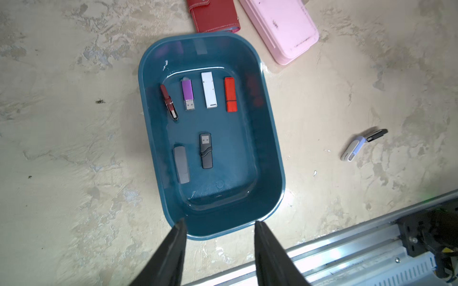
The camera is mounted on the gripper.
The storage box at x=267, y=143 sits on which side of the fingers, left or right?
right
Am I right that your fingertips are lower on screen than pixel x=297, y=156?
yes
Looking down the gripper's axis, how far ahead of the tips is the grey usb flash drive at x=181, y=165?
144 mm
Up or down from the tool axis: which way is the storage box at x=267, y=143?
down
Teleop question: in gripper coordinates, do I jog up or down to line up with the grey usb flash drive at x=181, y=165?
down
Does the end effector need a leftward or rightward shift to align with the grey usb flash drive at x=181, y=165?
left
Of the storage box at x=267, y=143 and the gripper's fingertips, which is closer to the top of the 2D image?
the storage box at x=267, y=143
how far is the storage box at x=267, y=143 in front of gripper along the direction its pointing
153 mm
